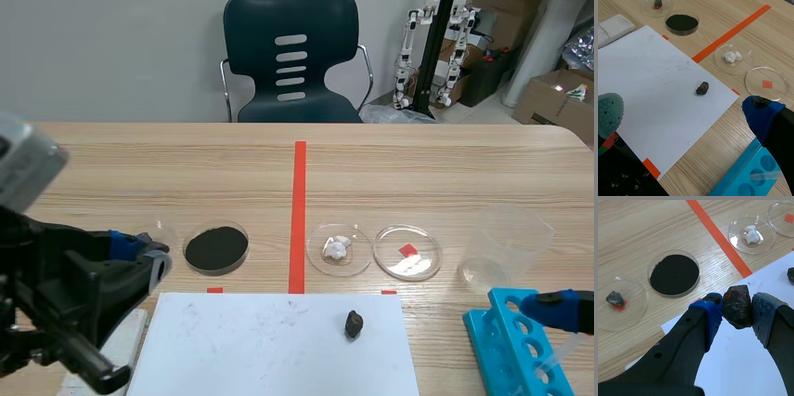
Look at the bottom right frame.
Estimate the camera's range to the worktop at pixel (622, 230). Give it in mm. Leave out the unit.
352
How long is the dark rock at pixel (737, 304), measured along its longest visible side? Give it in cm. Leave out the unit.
3.4
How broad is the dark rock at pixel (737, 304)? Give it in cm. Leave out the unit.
2.2
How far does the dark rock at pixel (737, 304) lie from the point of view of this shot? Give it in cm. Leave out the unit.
14.0
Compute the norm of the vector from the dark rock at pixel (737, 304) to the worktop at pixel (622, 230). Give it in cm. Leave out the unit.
32.6
